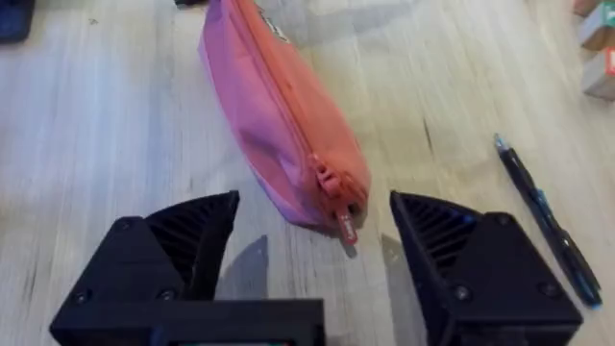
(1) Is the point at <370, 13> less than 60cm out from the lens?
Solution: Yes
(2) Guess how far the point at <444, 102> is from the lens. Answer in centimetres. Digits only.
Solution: 32.7
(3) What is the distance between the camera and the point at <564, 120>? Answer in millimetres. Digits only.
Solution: 318
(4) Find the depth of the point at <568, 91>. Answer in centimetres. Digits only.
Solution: 32.8
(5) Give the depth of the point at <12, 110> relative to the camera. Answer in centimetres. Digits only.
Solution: 33.3
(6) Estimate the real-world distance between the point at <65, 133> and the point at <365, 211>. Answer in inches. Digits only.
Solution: 11.1
